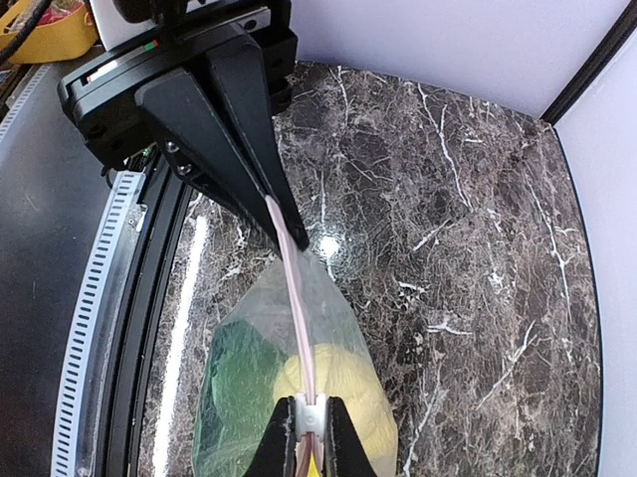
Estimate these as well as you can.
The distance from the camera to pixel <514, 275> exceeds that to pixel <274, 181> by 34.9 cm.
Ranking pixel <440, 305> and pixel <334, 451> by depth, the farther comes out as pixel <440, 305>.
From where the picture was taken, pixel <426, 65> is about 61.1 cm away.
